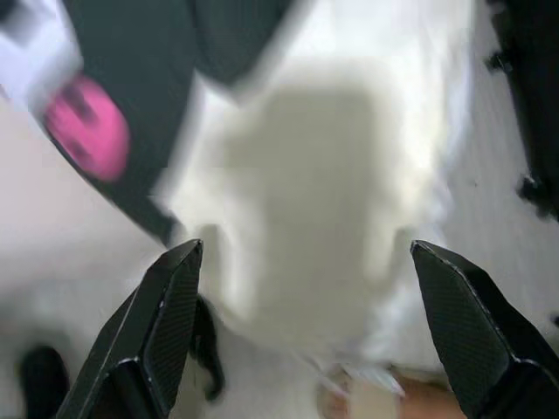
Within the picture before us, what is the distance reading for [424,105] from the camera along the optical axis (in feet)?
0.460

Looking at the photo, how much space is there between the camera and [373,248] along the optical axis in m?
0.143

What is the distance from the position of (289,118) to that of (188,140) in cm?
4.0

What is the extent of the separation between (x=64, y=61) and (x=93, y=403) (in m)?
0.136

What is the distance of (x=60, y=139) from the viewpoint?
0.159 metres

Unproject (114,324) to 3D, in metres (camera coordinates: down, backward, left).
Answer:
(0.025, -0.074, 0.034)

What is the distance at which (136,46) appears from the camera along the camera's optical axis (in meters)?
0.138

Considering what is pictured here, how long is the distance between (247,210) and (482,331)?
0.089 m

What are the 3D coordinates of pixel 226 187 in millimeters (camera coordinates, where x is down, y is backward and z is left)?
(-7, -140, 20)

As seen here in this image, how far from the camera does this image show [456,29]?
0.489ft

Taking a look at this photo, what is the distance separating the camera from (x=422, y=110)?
14.0cm

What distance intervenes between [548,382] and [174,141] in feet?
0.443

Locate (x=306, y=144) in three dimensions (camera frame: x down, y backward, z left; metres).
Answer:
(-0.023, -0.135, -0.011)

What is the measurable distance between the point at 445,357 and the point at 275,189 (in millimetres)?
78

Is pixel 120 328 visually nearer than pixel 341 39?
Yes

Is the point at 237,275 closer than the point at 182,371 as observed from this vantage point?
No

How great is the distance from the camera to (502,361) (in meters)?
0.069

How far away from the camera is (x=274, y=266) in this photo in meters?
0.145

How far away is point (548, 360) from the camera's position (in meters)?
0.066

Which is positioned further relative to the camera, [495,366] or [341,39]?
[341,39]

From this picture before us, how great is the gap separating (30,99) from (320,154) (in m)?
0.125
